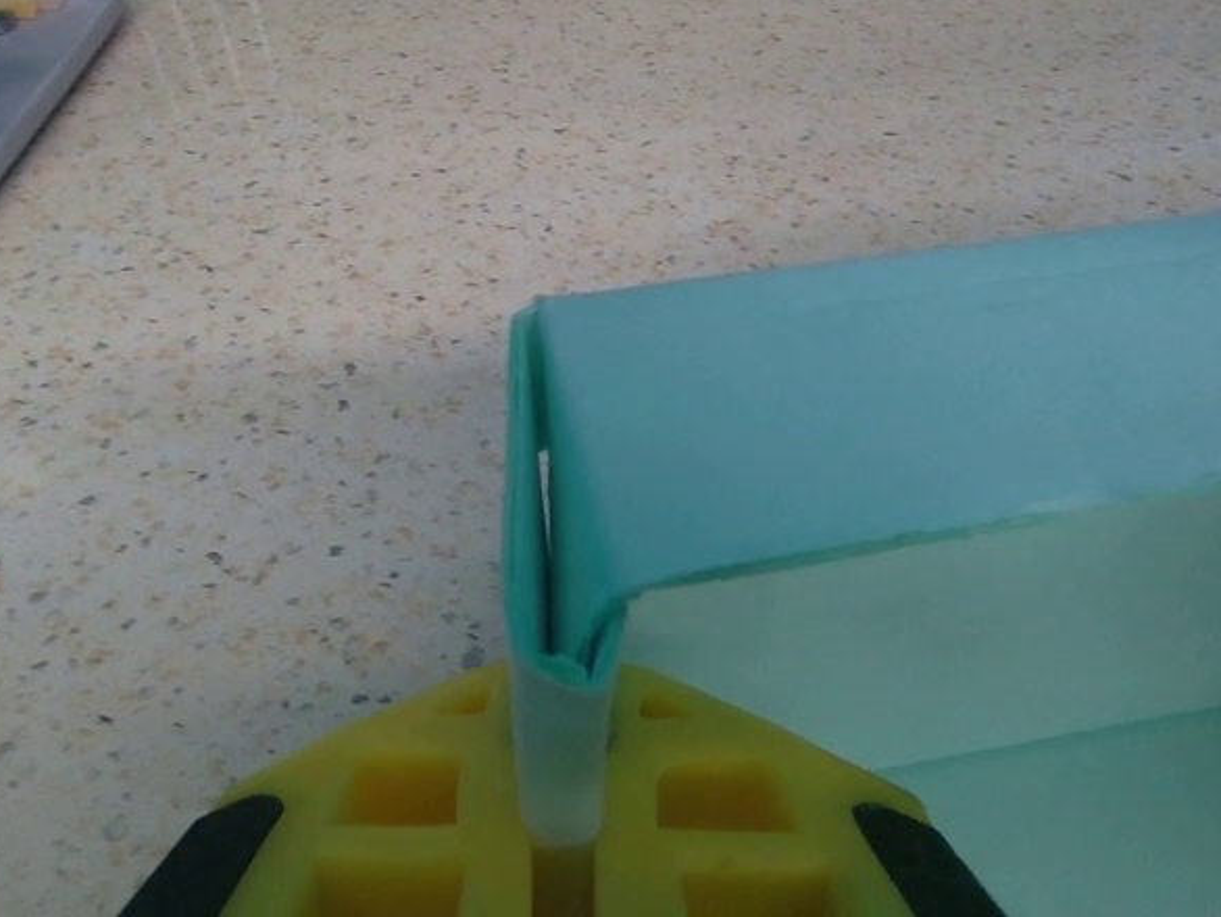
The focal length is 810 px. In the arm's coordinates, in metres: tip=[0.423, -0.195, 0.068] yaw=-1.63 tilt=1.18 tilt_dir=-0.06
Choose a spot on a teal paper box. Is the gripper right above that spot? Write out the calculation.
Teal paper box: at (867, 417)
Going straight down, the gripper lands at: (565, 713)
Gap right in the image ≈ 0.021 m
Gap up in the image ≈ 0.004 m
Image right, in the arm's axes = (cos(yaw), sin(yaw)) = (cos(-1.63), sin(-1.63)) = (-0.059, -0.998)
Image up, in the arm's axes = (-sin(yaw), cos(yaw)) = (0.998, -0.059)
Move = gap right × image right + gap up × image up = 0.021 × (-0.059, -0.998) + 0.004 × (0.998, -0.059) = (0.003, -0.021) m
Target = tip + move = (0.423, -0.195) + (0.003, -0.021) = (0.426, -0.216) m
Length of the move = √(0.003² + (-0.021)²) = 0.021 m
Lined up (within 0.02 m)? 0.021 ≥ 0.02, so no
